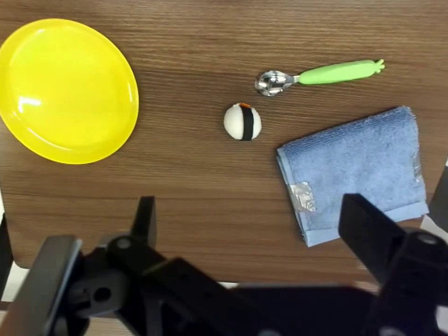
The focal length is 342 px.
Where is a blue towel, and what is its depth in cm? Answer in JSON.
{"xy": [353, 163], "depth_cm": 46.0}
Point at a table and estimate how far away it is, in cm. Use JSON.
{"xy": [199, 187], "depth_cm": 51.0}
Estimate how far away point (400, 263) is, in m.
0.10
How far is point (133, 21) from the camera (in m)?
0.42
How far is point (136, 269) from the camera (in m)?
0.10
